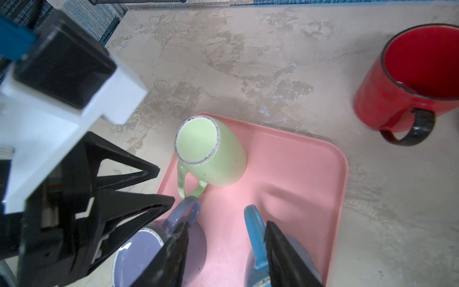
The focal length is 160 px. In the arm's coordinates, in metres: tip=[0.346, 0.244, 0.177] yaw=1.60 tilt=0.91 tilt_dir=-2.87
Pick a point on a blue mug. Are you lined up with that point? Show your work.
Blue mug: at (257, 261)
Spot straight below the gripper: (249, 225)
Offset right in the image ≈ 0.008 m
Offset up in the image ≈ -0.027 m
Image right, in the arm's axes = (cos(yaw), sin(yaw)) = (cos(1.60), sin(1.60)) = (-0.029, 1.000)
Image up, in the arm's axes = (-sin(yaw), cos(yaw)) = (-1.000, -0.029)
Move = offset right × image right + offset up × image up = 0.008 × (-0.029, 1.000) + (-0.027) × (-1.000, -0.029) = (0.027, 0.009) m
New position = tip + move = (0.346, 0.244) + (0.027, 0.009) = (0.373, 0.253) m
Length of the move = √(0.027² + 0.009²) = 0.028 m
Lined up (within 0.02 m)? 0.028 ≥ 0.02, so no
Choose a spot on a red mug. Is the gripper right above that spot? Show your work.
Red mug: at (404, 90)
Spot straight below the gripper: (249, 225)
Offset right in the image ≈ 0.163 m
Offset up in the image ≈ 0.114 m
Image right, in the arm's axes = (cos(yaw), sin(yaw)) = (cos(1.60), sin(1.60)) = (-0.029, 1.000)
Image up, in the arm's axes = (-sin(yaw), cos(yaw)) = (-1.000, -0.029)
Move = offset right × image right + offset up × image up = 0.163 × (-0.029, 1.000) + 0.114 × (-1.000, -0.029) = (-0.119, 0.160) m
New position = tip + move = (0.346, 0.244) + (-0.119, 0.160) = (0.227, 0.404) m
Length of the move = √((-0.119)² + 0.160²) = 0.199 m
Lined up (within 0.02 m)? 0.199 ≥ 0.02, so no
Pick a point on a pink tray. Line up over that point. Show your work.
Pink tray: at (292, 181)
Spot straight below the gripper: (249, 225)
Offset right in the image ≈ 0.056 m
Offset up in the image ≈ 0.050 m
Image right, in the arm's axes = (cos(yaw), sin(yaw)) = (cos(1.60), sin(1.60)) = (-0.029, 1.000)
Image up, in the arm's axes = (-sin(yaw), cos(yaw)) = (-1.000, -0.029)
Move = offset right × image right + offset up × image up = 0.056 × (-0.029, 1.000) + 0.050 × (-1.000, -0.029) = (-0.052, 0.055) m
New position = tip + move = (0.346, 0.244) + (-0.052, 0.055) = (0.294, 0.299) m
Length of the move = √((-0.052)² + 0.055²) = 0.076 m
Lined up already (within 0.02 m)? 0.076 ≥ 0.02, so no
